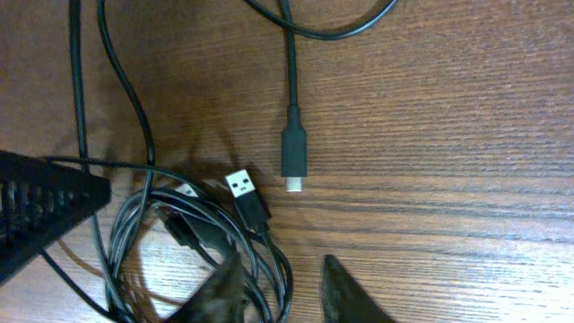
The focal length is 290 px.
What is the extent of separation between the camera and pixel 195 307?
2.34 inches

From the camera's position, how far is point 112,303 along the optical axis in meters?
0.185

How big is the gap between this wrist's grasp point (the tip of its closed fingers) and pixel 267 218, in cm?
5.6

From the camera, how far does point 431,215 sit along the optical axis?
13.4cm

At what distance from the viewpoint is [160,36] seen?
162 mm

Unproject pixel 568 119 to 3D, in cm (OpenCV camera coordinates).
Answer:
(11.4, -1.6, 11.6)

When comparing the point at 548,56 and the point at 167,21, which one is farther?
the point at 167,21

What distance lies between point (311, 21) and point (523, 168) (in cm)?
11.4

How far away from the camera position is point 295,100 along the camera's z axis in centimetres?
14.4

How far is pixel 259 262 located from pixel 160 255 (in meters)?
0.067

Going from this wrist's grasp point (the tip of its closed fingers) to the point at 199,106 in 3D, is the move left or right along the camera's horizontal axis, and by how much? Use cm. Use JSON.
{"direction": "left", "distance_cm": 4.7}

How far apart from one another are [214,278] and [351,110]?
9.8 cm

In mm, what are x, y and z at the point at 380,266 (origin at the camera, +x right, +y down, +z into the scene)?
(47, 52, 142)

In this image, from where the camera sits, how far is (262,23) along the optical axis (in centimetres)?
14.6

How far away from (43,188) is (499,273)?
0.212m

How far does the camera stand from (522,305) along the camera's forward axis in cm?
12.7

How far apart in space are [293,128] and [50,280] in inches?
8.21

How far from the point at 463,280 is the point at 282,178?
3.81 inches

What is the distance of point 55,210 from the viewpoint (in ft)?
0.467

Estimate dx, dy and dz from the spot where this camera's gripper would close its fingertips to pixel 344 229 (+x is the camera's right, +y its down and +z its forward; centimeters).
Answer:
(3.0, -0.1, 5.0)

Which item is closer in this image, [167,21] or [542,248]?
[542,248]

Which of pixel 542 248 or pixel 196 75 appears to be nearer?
pixel 542 248

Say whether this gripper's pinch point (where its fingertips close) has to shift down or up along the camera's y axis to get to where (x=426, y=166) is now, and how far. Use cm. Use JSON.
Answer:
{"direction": "up", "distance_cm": 3.2}

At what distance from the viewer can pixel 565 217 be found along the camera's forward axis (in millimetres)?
120

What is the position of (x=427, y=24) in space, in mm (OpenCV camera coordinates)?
(63, -60, 126)
